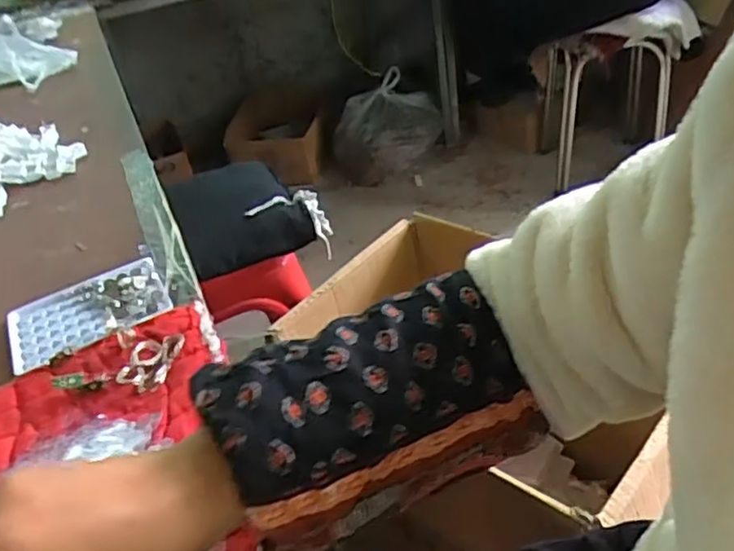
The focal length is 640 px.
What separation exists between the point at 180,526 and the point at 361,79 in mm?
1848

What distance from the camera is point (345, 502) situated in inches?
11.68

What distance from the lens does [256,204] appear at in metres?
1.082

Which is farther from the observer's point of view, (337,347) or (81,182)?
(81,182)

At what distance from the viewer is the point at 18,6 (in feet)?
4.817

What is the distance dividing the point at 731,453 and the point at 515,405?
0.135 metres

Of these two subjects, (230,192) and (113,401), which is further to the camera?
(230,192)

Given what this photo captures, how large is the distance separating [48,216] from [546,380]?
2.086 feet

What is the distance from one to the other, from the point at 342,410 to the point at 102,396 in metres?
0.272

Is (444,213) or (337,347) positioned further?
(444,213)

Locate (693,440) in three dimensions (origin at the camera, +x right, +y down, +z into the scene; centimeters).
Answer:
(11.9, 6.0, 22.5)

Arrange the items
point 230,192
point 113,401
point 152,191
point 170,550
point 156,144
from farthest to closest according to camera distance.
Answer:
point 156,144, point 230,192, point 152,191, point 113,401, point 170,550

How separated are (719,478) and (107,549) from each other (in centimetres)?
23.4

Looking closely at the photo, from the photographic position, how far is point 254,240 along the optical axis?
101.8cm

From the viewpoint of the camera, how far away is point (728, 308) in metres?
0.208

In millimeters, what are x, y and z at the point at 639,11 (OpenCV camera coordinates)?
(687, -666, 1564)

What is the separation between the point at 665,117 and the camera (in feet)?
5.281

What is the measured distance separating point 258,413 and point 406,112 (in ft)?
6.042

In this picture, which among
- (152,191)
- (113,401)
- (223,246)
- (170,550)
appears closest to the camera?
(170,550)

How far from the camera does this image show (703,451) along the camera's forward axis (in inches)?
8.69

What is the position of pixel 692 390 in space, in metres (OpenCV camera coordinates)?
(0.118, 0.042, 0.223)

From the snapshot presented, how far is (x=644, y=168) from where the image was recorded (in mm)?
291

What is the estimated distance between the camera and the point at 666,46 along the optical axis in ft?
5.148
